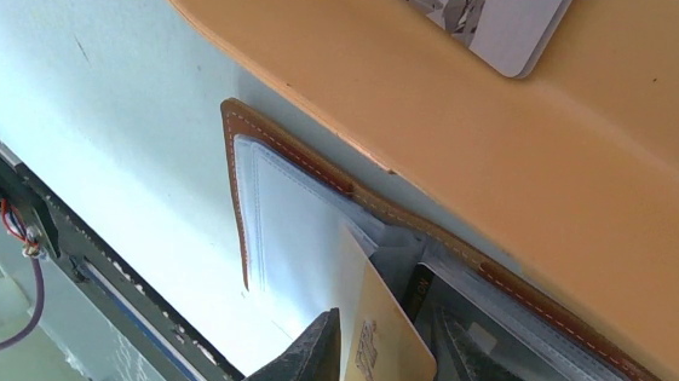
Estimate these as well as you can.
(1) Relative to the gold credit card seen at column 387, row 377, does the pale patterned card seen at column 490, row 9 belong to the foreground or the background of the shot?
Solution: the foreground
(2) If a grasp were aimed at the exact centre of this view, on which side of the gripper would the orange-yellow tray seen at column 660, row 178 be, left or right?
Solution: right
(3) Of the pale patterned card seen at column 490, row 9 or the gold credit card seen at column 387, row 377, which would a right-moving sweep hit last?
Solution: the pale patterned card
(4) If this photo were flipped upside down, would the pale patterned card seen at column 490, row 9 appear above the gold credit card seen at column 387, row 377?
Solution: no
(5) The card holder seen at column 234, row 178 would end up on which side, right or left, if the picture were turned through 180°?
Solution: right
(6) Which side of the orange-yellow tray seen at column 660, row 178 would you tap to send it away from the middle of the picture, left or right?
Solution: left
